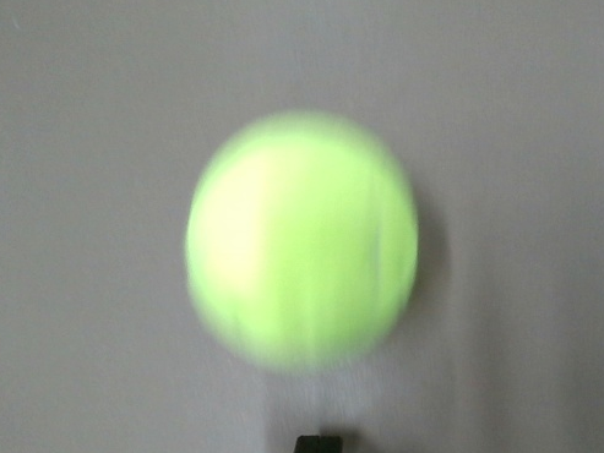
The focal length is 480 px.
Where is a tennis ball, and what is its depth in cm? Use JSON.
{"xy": [302, 230], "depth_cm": 13.5}
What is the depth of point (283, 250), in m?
0.13
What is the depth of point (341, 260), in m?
0.14
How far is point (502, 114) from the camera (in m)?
0.15
